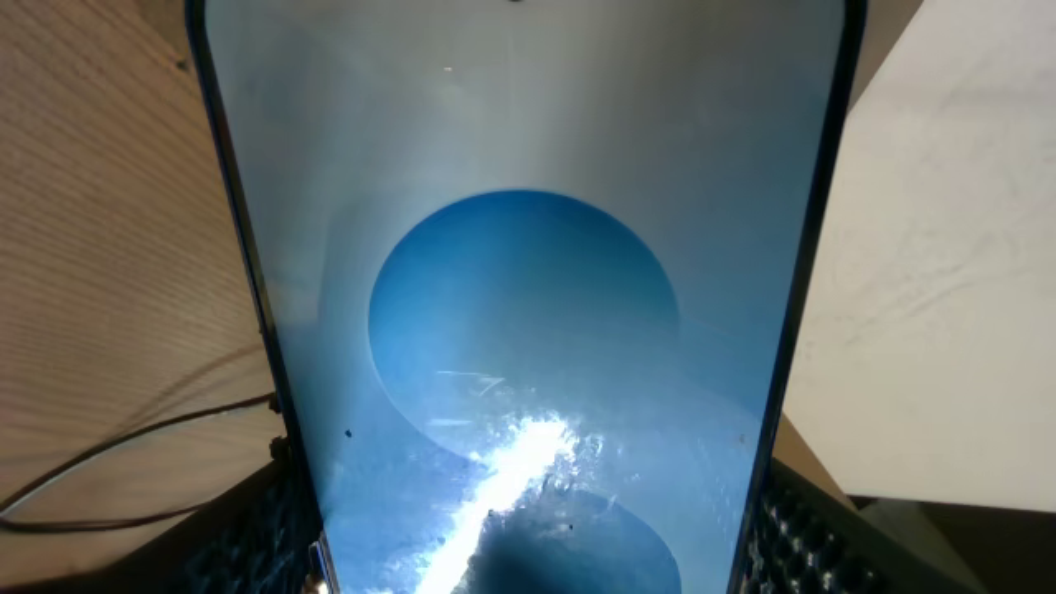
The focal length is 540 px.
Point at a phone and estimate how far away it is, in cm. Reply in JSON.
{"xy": [530, 170], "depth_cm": 6.9}
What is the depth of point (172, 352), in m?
0.244
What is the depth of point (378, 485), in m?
0.089
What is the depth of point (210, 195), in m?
0.180
